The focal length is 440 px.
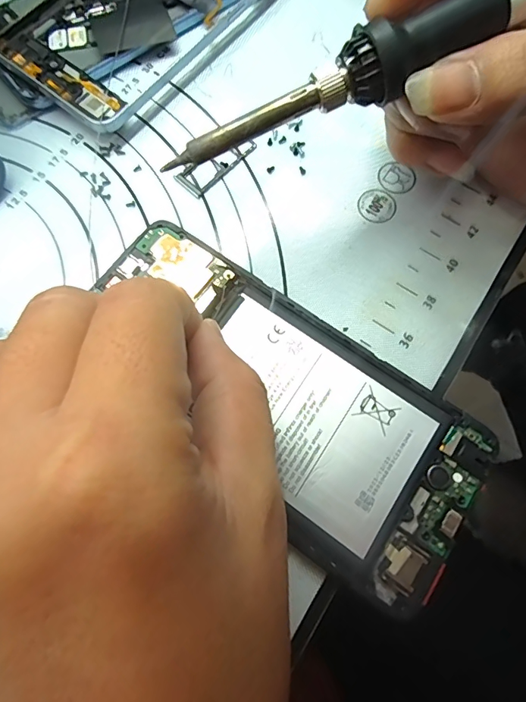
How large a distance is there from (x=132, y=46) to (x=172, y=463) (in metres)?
0.213

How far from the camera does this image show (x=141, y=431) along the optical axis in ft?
0.246

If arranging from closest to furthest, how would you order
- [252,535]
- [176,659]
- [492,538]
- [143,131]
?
1. [176,659]
2. [252,535]
3. [143,131]
4. [492,538]

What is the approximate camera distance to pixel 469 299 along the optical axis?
7.16 inches

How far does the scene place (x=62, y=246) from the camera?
18.4cm

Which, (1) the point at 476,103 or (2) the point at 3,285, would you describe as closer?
(1) the point at 476,103

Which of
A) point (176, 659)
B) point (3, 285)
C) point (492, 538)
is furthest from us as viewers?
point (492, 538)

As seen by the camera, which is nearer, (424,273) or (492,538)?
(424,273)

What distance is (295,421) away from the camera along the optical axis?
6.30 inches

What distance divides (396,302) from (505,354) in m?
0.346

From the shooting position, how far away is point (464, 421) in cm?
16.4

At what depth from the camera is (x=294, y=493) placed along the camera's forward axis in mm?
153

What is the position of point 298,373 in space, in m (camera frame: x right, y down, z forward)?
(0.013, 0.008, 0.165)

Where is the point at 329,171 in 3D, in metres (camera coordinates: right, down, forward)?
(0.030, -0.082, 0.196)

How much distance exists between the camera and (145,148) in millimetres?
197

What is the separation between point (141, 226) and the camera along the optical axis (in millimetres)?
187

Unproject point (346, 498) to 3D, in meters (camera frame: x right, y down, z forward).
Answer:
(0.028, 0.049, 0.153)

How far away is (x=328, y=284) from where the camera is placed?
7.18 inches

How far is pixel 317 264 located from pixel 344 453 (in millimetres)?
78

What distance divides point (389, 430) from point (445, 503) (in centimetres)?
3.0

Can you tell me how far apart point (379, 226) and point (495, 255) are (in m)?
0.049

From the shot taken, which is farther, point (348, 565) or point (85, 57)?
point (85, 57)

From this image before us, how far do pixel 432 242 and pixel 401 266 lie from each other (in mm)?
18
